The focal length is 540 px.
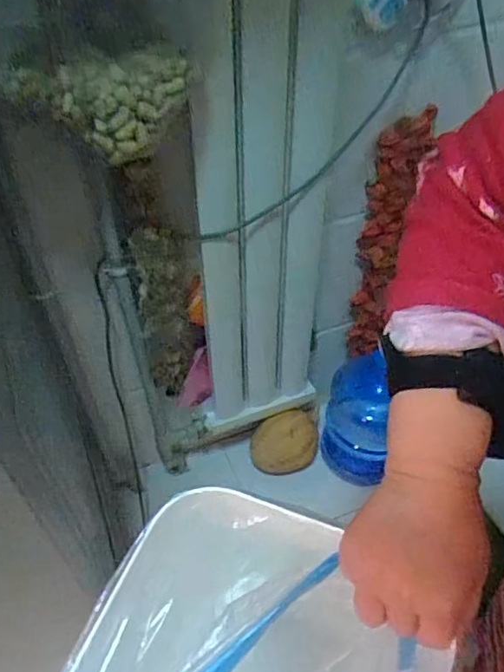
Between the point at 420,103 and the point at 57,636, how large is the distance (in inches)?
49.40

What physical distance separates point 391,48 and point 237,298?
0.474 m

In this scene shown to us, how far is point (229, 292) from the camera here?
40.26 inches

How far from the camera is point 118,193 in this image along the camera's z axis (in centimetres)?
75.6

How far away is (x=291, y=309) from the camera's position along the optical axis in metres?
1.150

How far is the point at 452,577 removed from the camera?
297 mm

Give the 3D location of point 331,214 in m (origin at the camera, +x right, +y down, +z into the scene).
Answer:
(0.150, -0.230, 1.054)

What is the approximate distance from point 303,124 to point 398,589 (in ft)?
2.307

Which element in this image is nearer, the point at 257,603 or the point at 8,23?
the point at 257,603

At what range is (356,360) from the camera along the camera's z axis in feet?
4.179

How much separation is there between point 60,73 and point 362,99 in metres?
0.489

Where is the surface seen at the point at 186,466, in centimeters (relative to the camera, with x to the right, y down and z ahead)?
(-16.5, 33.1, 134.9)

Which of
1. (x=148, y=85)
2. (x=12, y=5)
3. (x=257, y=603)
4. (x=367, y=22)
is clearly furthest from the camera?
(x=367, y=22)

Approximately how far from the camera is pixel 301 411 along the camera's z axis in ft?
4.264

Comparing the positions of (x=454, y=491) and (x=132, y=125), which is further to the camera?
(x=132, y=125)

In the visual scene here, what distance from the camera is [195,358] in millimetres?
1092

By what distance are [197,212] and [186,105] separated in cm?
20.9

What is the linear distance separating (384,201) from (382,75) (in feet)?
0.760

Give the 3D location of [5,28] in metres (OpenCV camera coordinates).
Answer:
(-0.237, -0.296, 0.517)

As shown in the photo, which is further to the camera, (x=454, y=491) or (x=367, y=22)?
(x=367, y=22)

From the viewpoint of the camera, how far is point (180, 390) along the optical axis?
45.30 inches

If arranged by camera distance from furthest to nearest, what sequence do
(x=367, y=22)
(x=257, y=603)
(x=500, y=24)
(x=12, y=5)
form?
(x=500, y=24), (x=367, y=22), (x=12, y=5), (x=257, y=603)

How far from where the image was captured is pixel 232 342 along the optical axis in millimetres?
1123
